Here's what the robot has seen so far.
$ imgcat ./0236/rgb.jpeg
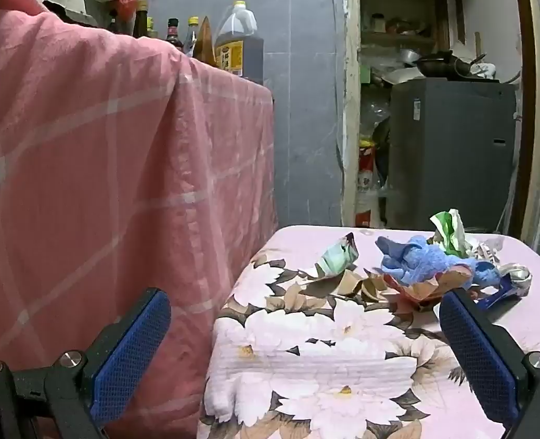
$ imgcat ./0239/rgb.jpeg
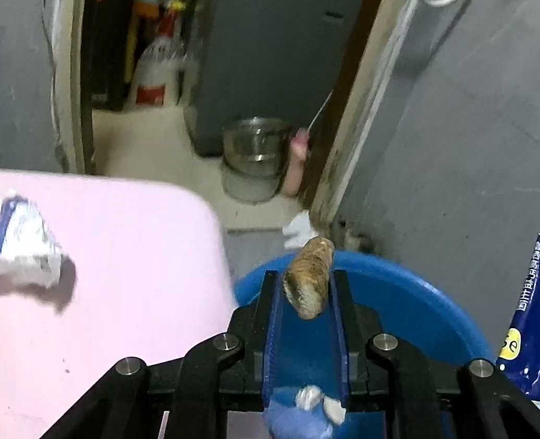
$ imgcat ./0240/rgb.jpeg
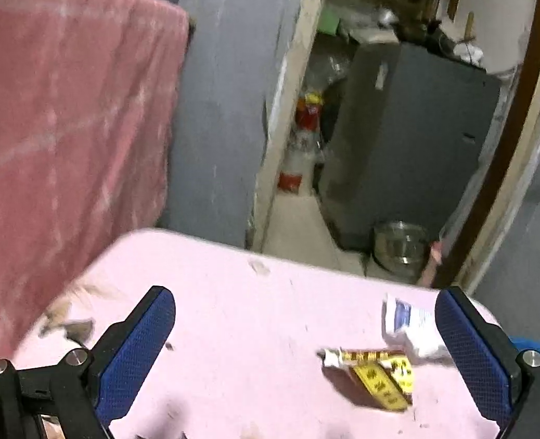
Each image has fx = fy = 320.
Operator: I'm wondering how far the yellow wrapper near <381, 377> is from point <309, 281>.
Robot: 148 millimetres
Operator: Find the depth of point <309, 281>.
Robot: 328 millimetres
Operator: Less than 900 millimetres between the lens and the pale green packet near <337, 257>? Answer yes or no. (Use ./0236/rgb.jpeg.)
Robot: Yes
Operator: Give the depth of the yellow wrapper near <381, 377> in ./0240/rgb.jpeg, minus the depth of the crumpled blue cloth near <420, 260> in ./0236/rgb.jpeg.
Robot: -121 millimetres
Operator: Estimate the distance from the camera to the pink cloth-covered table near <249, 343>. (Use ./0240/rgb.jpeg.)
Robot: 240 millimetres
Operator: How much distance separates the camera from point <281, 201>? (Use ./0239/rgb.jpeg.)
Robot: 1065 millimetres
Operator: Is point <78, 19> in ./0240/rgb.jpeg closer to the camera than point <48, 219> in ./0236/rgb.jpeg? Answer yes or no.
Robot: No
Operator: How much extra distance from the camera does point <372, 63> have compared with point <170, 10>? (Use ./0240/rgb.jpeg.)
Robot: 735 millimetres
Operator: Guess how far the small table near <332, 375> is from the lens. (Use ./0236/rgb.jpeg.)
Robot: 237 millimetres
